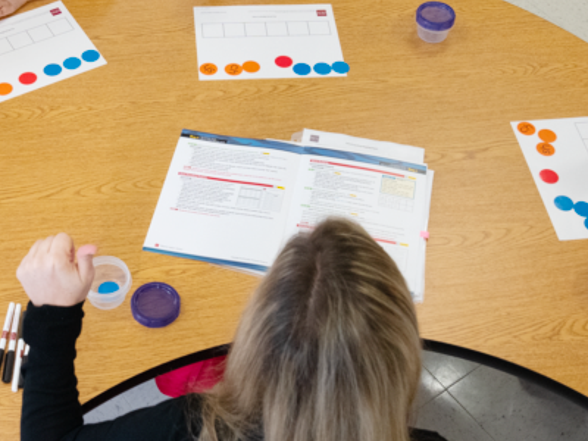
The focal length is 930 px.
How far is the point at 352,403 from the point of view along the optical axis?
95cm

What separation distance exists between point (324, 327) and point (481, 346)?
545 millimetres

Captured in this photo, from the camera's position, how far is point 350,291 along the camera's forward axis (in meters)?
0.96

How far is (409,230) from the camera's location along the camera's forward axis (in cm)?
155

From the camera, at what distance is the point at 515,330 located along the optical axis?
1.45 metres

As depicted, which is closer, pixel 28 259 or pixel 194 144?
pixel 28 259

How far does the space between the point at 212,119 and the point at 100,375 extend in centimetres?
54

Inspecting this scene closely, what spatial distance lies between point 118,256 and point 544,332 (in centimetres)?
67

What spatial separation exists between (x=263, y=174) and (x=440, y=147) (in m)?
0.33

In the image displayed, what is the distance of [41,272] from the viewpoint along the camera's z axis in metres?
1.18

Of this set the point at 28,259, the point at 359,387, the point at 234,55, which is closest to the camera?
the point at 359,387

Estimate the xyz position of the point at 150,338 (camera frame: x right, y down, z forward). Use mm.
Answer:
(-214, 175, 1375)

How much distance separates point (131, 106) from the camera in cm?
166

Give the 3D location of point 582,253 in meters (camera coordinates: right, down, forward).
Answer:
(0.47, 0.05, 1.55)

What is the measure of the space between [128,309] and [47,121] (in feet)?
1.39

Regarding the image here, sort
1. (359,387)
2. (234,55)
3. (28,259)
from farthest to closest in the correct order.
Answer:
(234,55) → (28,259) → (359,387)

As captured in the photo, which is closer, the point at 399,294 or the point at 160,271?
the point at 399,294

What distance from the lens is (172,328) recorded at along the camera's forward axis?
1.39 metres

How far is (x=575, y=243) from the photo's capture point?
1.57 m

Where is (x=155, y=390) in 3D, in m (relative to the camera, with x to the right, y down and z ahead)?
(-0.32, 0.39, 2.14)

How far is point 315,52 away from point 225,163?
13.6 inches

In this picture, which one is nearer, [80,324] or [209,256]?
[80,324]

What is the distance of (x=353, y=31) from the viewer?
1.85 m
